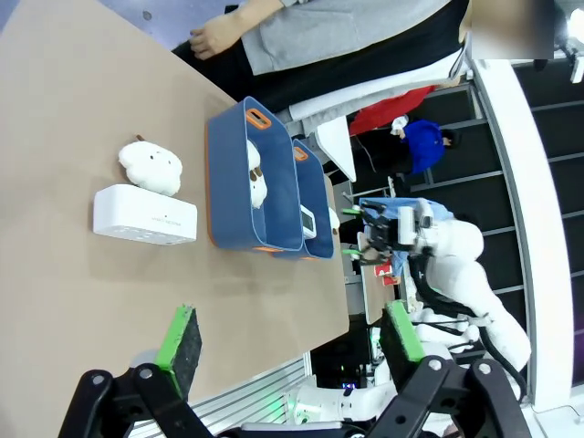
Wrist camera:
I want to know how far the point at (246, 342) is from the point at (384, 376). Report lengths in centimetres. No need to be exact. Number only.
173
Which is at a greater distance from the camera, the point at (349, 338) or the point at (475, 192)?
point at (475, 192)
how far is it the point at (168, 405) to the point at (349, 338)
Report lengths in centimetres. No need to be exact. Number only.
214
